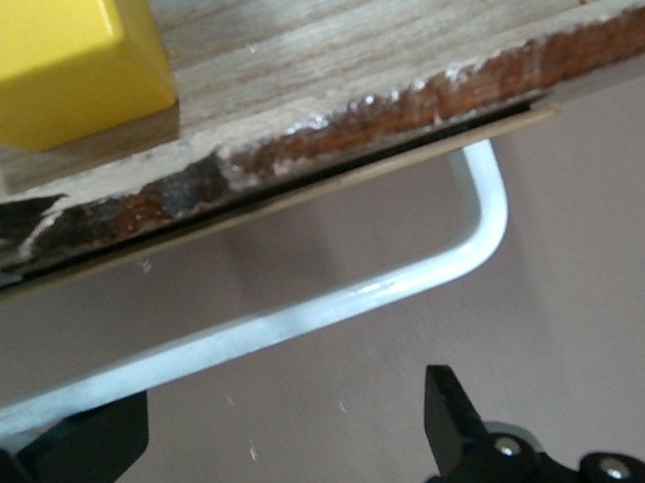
the handle near <284, 321> above/below tool axis (wrist cam) (centimeters; use signs: + is down) ... -3.3
pre-approach fingertip alignment for the yellow block near <23, 16> (centimeters; positive means right and down) ... (-5.4, -10.9)
